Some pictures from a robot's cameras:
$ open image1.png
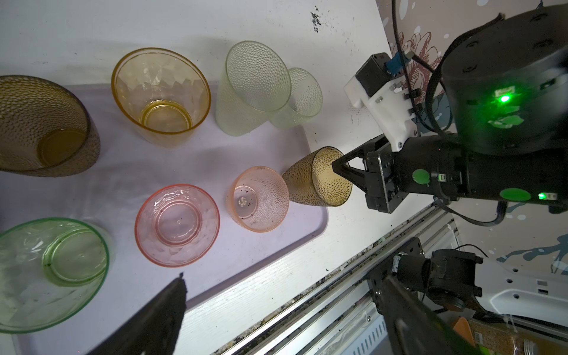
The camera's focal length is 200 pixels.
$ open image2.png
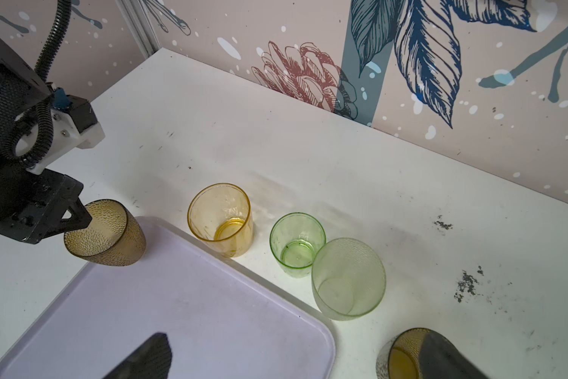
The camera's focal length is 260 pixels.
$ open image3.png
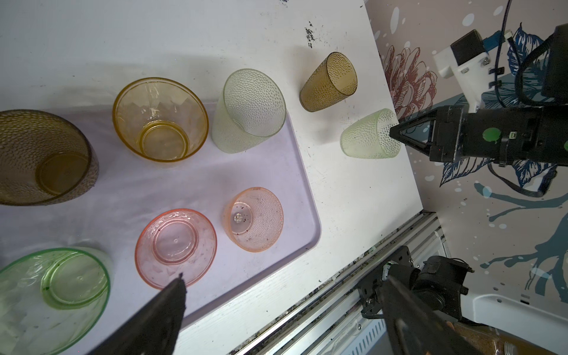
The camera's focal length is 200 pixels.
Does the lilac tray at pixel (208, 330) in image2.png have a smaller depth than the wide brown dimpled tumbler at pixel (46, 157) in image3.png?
no
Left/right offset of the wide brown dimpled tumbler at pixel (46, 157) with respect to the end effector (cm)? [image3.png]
25.2 centimetres left
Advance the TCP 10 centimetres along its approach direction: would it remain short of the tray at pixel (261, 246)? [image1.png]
yes
